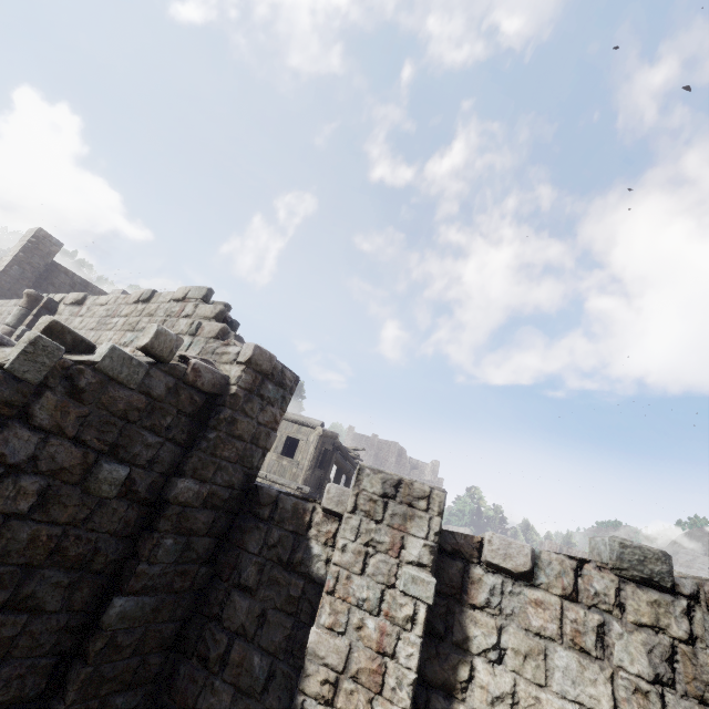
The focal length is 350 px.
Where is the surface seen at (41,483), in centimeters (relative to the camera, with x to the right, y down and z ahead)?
(-335, 138, 379)

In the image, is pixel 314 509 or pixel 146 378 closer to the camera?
pixel 146 378

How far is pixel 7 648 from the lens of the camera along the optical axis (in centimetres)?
363

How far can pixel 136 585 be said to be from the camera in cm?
441

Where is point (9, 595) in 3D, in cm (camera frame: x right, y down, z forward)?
(-353, 246, 362)

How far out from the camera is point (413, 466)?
78.5 metres

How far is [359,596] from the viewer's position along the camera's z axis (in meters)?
4.45

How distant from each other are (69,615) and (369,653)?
11.4 feet

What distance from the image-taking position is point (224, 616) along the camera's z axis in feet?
16.4

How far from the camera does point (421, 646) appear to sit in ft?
13.5

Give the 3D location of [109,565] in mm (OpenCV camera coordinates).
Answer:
(-3042, 2616, 4395)

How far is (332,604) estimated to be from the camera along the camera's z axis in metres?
4.47

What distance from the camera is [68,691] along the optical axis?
3.95 meters

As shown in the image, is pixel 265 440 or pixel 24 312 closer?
pixel 265 440

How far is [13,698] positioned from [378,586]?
3986 mm

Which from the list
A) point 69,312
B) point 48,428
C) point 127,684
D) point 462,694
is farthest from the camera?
point 69,312

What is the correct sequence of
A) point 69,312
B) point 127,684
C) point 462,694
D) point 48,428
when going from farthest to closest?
point 69,312 > point 127,684 > point 462,694 > point 48,428

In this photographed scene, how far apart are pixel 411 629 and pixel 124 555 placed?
12.1ft

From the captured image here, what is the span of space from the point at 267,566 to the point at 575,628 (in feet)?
13.2

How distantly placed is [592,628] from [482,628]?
1246mm

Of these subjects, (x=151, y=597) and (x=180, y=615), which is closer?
(x=151, y=597)

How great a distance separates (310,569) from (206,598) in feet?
5.29

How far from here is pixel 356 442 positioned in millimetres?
70188
